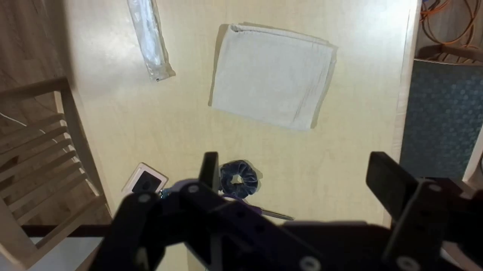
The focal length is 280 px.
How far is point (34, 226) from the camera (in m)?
1.88
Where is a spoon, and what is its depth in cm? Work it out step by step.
Pixel: (148, 37)
Edges: (138, 41), (162, 35)
Size in pixels = sqrt((162 - 138)^2 + (41 - 35)^2) = 25 px
Physical size: about 5.2 cm
Depth = focal length * physical size / size in pixels = 280 * 5.2 / 25 = 58.2 cm
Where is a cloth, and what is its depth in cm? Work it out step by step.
Pixel: (273, 76)
Edges: (213, 61), (327, 89)
Size in pixels = sqrt((327 - 213)^2 + (89 - 61)^2) = 117 px
Physical size: about 24.8 cm
Depth = focal length * physical size / size in pixels = 280 * 24.8 / 117 = 59.4 cm
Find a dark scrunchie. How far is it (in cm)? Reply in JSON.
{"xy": [238, 179], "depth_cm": 69.4}
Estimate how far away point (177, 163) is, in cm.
69.5
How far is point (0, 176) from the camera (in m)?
0.73
